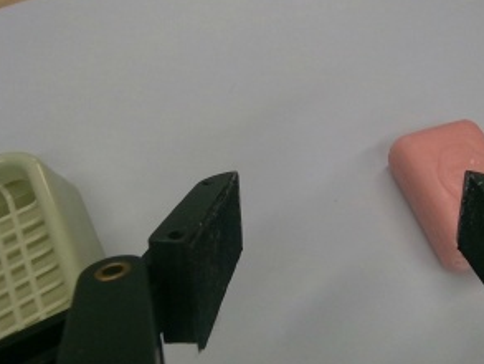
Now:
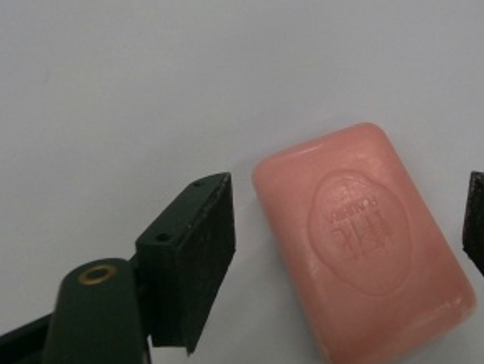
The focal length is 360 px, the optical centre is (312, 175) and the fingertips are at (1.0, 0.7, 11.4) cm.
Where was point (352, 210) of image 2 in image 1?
[464, 165]
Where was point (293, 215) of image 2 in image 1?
[427, 167]
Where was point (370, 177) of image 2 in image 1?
[474, 148]
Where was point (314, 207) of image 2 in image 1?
[440, 163]
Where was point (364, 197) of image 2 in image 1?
[471, 159]
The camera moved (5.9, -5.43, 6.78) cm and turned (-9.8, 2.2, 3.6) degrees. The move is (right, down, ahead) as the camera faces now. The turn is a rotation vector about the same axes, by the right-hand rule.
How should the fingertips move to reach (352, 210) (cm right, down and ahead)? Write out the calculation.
Match in image 1: (464, 165)
Lens distortion: small
With the camera's turn undone = (464, 165) rotated by (9.8, -2.2, -3.6) degrees = (448, 94)
Disparity in y = 94 − 210 = -116 px
Pixels from centre = 94 − 175 = -81 px
Depth = (focal length × move down − pixels from centre × move ahead) / disparity = (360 × (-5.43) − (-81) × 6.78) / (-116) = (-1954.8 − (-549.18)) / (-116) = -1405.62 / (-116) = 12.1 cm
Right of the camera = (x − centre x) × depth / focal length = (352 − 312) × 12.1 / 360 = 1.3 cm
Down from the camera = (y − centre y) × depth / focal length = (210 − 175) × 12.1 / 360 = 1.2 cm
From the fingertips = (right, down, depth) − fingertips = (1.3, 1.2, 12.1) − (1.0, 0.7, 11.4) = (0.3, 0.5, 0.7) cm
Would the fingertips close on that exact spot? maybe
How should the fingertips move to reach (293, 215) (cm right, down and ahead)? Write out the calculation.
Match in image 1: (427, 167)
Lens distortion: small
With the camera's turn undone = (427, 167) rotated by (9.8, -2.2, -3.6) degrees = (411, 98)
Disparity in x = 411 − 293 = 118 px
Pixels from centre = 411 − 312 = 99 px
Depth = (focal length × move right − pixels from centre × move ahead) / disparity = (360 × 5.9 − 99 × 6.78) / 118 = (2124 − 671.22) / 118 = 1452.78 / 118 = 12.3 cm
Right of the camera = (x − centre x) × depth / focal length = (293 − 312) × 12.3 / 360 = -0.6 cm
Down from the camera = (y − centre y) × depth / focal length = (215 − 175) × 12.3 / 360 = 1.4 cm
From the fingertips = (right, down, depth) − fingertips = (-0.6, 1.4, 12.3) − (1.0, 0.7, 11.4) = (-1.6, 0.7, 0.9) cm
Would the fingertips close on that exact spot? maybe
